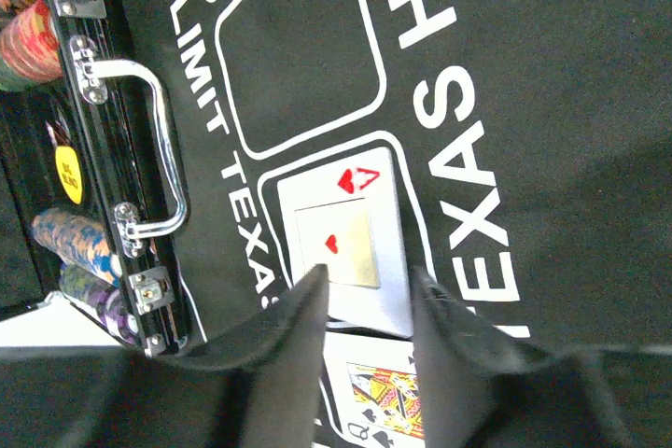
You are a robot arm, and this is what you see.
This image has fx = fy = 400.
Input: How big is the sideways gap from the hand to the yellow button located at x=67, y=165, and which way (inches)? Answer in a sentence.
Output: Relative to the jaws, the side-to-side position of the yellow button located at x=67, y=165 is 10 inches to the left.
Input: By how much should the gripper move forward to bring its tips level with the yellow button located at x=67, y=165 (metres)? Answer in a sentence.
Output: The along-axis distance from the fingertips to the yellow button located at x=67, y=165 works out to 0.18 metres.
